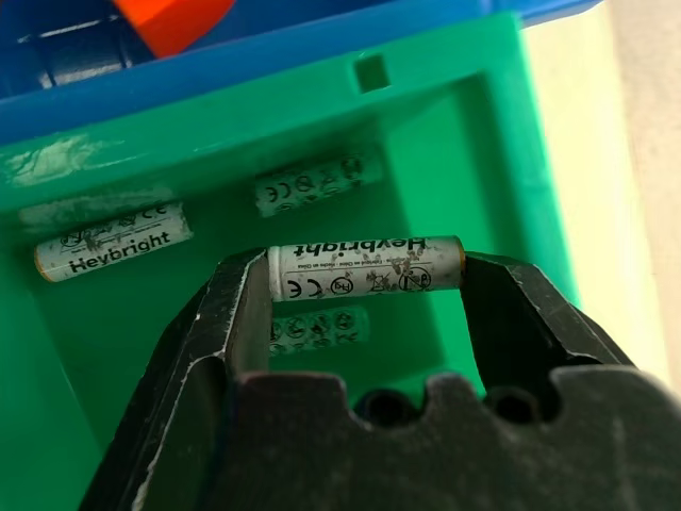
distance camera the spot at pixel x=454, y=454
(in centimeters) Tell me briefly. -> The estimated depth of the spot at pixel x=454, y=454 from the camera is 5.0 centimeters.
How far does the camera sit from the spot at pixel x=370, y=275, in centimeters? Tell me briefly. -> The camera sees the spot at pixel x=370, y=275 at a depth of 10.4 centimeters.
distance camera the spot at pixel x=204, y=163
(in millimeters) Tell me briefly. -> The camera is separated from the spot at pixel x=204, y=163 by 90 millimeters.
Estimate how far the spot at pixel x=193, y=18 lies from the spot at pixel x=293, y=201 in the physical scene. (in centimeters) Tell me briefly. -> The spot at pixel x=293, y=201 and the spot at pixel x=193, y=18 are 6.6 centimeters apart.
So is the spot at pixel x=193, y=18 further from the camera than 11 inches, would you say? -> no
